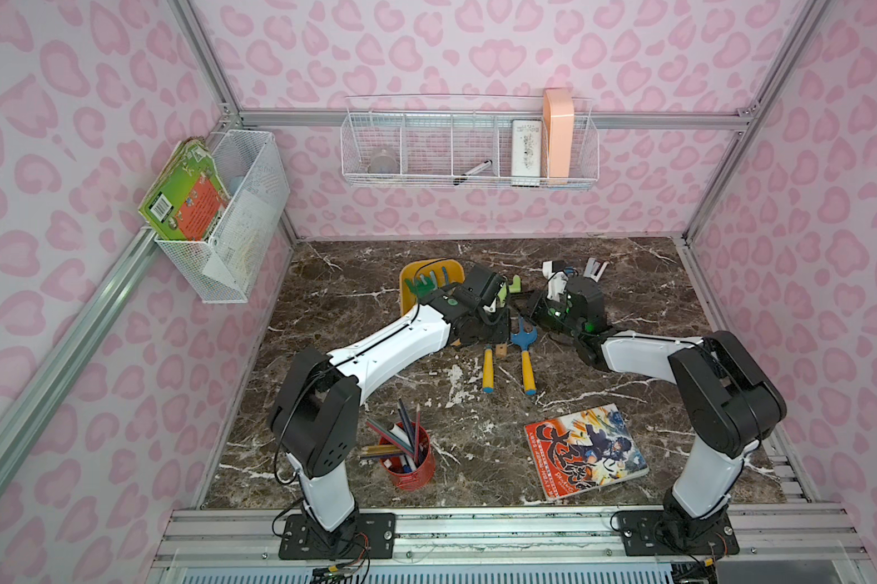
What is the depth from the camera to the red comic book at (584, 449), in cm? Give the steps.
Edges: (533, 464), (635, 434)
Physical span ~ 22.0 cm
Apparent span = sqrt((635 - 533)**2 + (464 - 434)**2) = 106 px
Focal length ~ 420 px
Depth = focal length * physical span / apparent span = 420 * 22.0 / 106 = 87.2 cm
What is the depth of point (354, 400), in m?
0.462
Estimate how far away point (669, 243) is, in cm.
122.8
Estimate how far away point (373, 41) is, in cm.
86.7
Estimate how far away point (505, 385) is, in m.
0.940
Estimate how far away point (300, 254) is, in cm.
120.7
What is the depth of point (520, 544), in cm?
74.3
